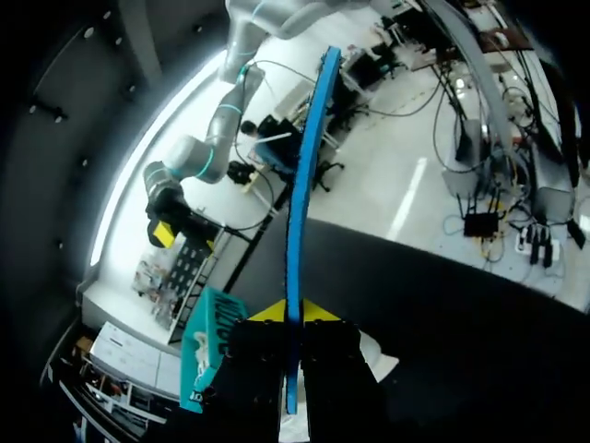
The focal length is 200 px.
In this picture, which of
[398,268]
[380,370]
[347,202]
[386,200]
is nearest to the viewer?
[380,370]

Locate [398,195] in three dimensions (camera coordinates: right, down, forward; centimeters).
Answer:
(79.5, -23.9, 133.7)

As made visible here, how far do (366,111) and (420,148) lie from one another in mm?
1670

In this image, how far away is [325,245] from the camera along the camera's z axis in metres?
0.495

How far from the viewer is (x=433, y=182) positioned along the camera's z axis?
42.94 inches

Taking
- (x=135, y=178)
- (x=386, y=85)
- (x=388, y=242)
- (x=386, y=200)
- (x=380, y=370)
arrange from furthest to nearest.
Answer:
(x=386, y=85)
(x=135, y=178)
(x=386, y=200)
(x=388, y=242)
(x=380, y=370)

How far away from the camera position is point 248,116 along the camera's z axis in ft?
9.164

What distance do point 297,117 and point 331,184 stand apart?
1.256 meters

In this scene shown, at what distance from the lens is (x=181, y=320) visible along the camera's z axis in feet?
9.139

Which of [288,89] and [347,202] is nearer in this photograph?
[347,202]

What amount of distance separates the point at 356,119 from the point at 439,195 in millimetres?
2338

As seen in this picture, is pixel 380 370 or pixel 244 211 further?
pixel 244 211

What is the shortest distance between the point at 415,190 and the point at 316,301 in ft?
4.031

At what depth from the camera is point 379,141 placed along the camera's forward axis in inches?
75.82

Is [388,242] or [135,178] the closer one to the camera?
[388,242]

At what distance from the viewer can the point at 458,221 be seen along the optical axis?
2.597 feet

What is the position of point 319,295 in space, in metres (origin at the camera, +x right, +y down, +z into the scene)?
(0.054, 0.154, 0.411)

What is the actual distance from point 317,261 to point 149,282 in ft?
11.201

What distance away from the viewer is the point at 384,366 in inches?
7.64

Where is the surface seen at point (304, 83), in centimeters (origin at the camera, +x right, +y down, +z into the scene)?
(17.7, -268.7, 295.3)

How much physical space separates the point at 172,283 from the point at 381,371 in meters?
3.027

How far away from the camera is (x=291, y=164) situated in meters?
2.087

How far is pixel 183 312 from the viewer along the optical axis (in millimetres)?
2812
